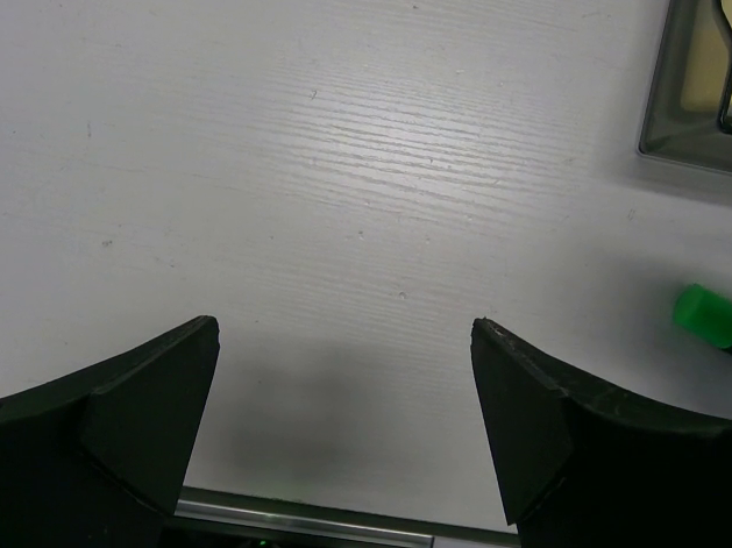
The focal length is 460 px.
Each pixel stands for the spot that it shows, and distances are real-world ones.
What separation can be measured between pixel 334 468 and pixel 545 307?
157 millimetres

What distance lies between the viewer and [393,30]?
255mm

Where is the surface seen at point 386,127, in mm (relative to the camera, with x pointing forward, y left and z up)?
(258, -12, 83)

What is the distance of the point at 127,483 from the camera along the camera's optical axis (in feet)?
0.30

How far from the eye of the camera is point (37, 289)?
0.26m

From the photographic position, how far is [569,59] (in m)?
0.26

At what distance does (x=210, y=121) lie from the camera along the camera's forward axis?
0.25 m

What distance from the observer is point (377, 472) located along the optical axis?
0.27m

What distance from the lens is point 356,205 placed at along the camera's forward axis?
0.855 feet

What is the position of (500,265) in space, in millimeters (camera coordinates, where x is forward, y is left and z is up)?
(267, -78, 5)

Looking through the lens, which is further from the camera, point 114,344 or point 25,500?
point 114,344

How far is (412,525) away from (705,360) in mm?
204

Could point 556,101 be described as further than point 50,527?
Yes

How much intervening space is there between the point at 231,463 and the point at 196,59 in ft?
0.76

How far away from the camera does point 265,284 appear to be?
0.26 meters

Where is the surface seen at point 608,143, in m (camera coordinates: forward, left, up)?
(0.265, -0.140, 0.075)

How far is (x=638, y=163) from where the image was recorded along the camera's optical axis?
0.27 metres

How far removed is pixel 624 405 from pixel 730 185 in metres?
0.27

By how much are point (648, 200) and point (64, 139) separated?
336mm

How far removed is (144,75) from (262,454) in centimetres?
22.6

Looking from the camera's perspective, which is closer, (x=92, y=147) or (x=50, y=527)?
(x=50, y=527)
